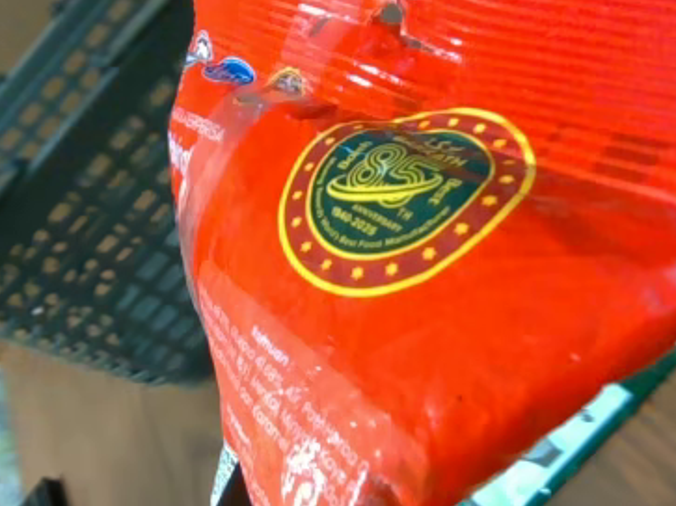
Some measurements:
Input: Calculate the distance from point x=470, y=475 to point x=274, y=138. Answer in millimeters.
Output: 62 mm
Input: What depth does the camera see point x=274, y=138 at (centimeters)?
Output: Estimated at 10.1 cm.
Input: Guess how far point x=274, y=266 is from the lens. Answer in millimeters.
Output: Close to 85 mm.
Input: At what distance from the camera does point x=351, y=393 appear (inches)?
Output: Point x=351, y=393 sits about 2.7 in away.
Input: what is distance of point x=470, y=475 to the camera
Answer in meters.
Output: About 0.063 m from the camera.
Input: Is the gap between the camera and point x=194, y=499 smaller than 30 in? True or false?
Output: True
